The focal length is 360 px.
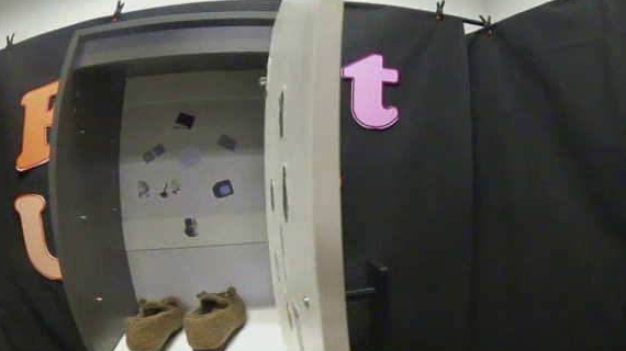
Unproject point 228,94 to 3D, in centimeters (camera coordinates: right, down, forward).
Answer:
(-20.7, -22.2, 83.2)

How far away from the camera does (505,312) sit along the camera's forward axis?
0.902 meters

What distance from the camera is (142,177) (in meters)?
0.774

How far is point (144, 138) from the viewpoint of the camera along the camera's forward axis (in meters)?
0.782

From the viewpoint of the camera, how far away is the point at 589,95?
0.679 meters

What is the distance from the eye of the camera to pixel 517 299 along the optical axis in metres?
0.865

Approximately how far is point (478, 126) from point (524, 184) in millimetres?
264

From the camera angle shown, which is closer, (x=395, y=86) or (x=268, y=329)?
(x=268, y=329)

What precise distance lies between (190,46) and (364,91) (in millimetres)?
574

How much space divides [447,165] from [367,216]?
30.2 centimetres

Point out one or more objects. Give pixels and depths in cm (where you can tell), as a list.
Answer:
- shelf (260, 350): 54.9 cm
- shoe cabinet (87, 236)

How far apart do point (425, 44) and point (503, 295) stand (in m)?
0.938

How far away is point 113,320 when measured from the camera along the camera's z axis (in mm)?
582

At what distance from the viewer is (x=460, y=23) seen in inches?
41.84

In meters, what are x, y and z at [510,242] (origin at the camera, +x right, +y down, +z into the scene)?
(0.564, 0.215, 0.908)

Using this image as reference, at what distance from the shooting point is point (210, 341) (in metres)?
0.539

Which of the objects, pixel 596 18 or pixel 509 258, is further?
pixel 509 258

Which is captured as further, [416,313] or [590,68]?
[416,313]
